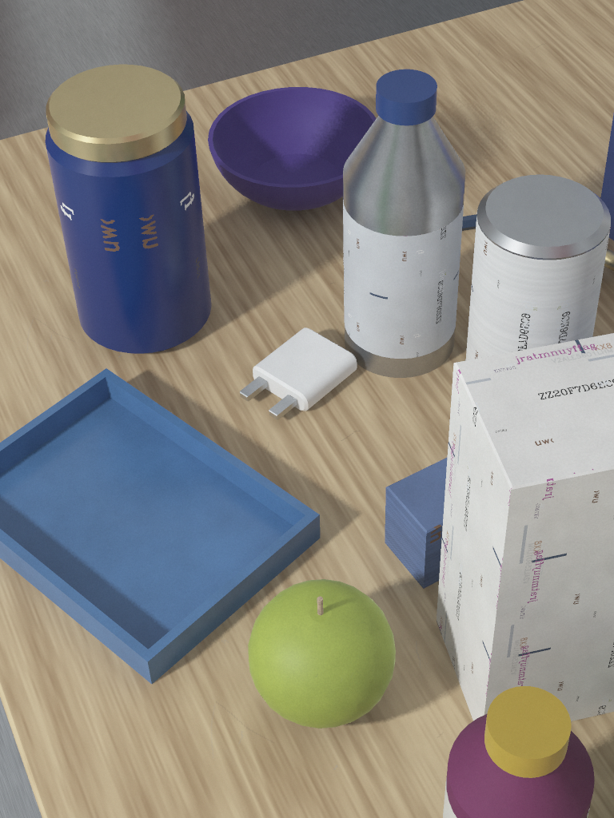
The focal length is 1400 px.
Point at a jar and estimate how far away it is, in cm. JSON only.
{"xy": [129, 207], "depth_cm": 72.5}
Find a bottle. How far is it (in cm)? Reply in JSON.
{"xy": [520, 762], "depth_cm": 49.4}
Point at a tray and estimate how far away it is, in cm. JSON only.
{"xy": [141, 522], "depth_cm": 71.5}
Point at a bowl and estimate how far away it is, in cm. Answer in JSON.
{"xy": [289, 145], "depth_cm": 93.3}
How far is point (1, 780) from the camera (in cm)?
139.9
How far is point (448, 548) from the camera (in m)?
0.618
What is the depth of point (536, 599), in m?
0.555
